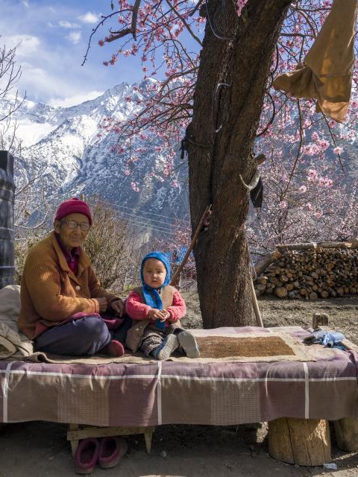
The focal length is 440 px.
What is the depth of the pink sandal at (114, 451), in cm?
268.2
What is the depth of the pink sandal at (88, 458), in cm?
262.3
